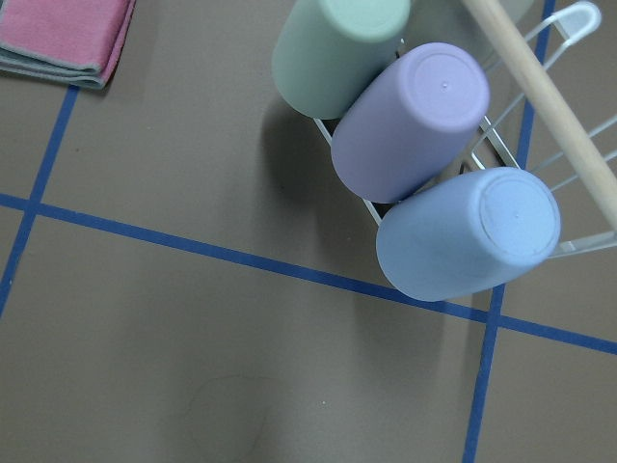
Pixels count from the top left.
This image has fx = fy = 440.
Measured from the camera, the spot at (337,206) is 15.2 in away.
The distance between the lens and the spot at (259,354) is 14.4 in.
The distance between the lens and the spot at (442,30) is 11.4 in.
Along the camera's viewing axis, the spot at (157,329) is 14.4 in out.
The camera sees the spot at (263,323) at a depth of 14.5 in.
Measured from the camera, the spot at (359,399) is 14.3 in away.
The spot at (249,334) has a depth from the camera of 14.5 in.
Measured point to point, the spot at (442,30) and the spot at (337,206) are 6.2 in apart.
